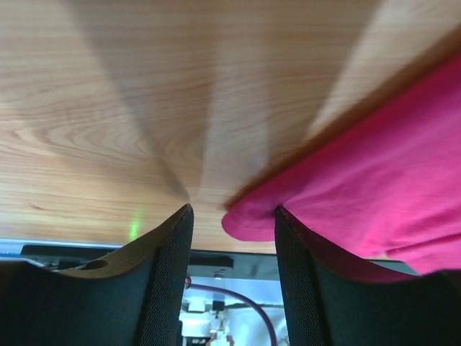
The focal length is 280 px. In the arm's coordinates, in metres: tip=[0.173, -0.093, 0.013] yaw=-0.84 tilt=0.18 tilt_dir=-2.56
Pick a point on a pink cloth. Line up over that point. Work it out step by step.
Pink cloth: pixel (378, 191)
Spot straight below the gripper: (233, 210)
Gap right in the image ~ 0.066 m
Gap up in the image ~ 0.026 m
Image right, in the arm's axes = (cos(yaw), sin(yaw)) = (cos(-0.84), sin(-0.84)) = (0.667, -0.745)
Image up, in the arm's axes = (-sin(yaw), cos(yaw)) = (0.745, 0.667)
Move = gap right * image right + gap up * image up = 0.066 * (0.667, -0.745) + 0.026 * (0.745, 0.667) = (0.063, -0.032) m
New position = tip + move = (0.173, -0.093) + (0.063, -0.032) = (0.236, -0.125) m
Distance to move = sqrt(0.063**2 + (-0.032)**2) = 0.071 m
Lined up to begin with (within 0.02 m)? 0.071 >= 0.02, so no
